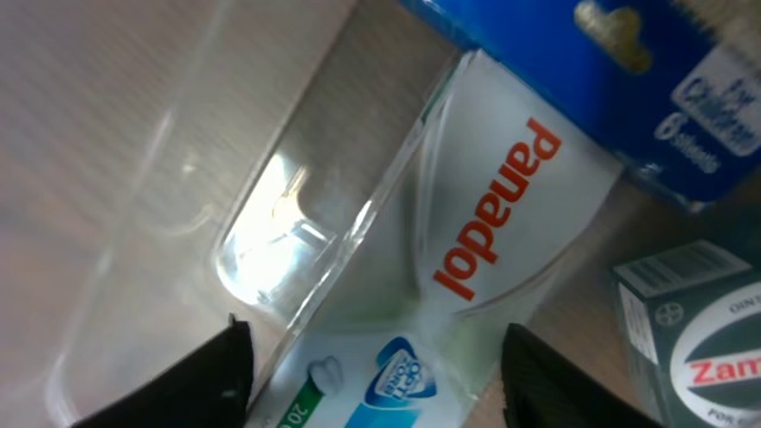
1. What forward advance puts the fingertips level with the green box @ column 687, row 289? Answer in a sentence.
Measured along the approach axis, the fingertips are short of the green box @ column 687, row 289 by 0.026 meters.
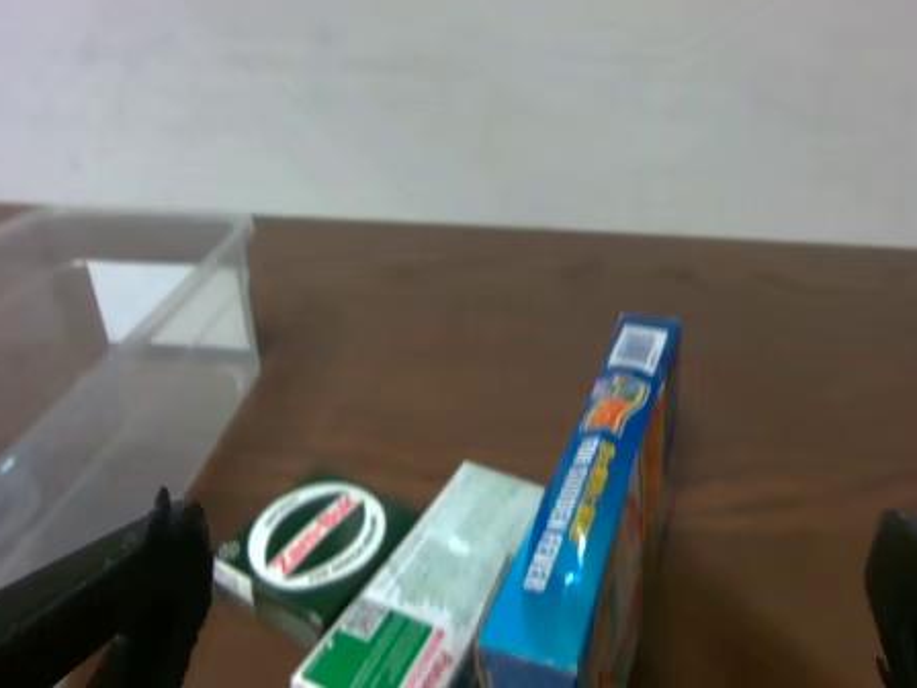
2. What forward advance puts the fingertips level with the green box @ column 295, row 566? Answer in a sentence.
Measured along the approach axis, the fingertips are short of the green box @ column 295, row 566 by 0.126 meters.
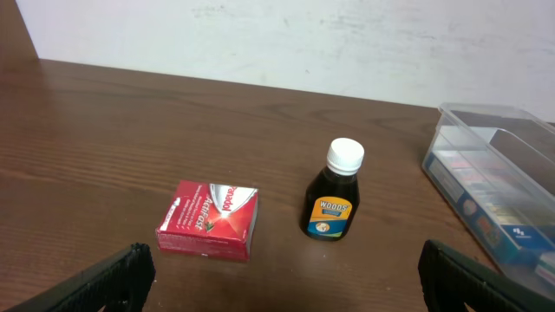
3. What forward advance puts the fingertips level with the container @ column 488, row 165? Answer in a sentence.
Measured along the approach axis, the fingertips are short of the container @ column 488, row 165 by 0.214 meters.
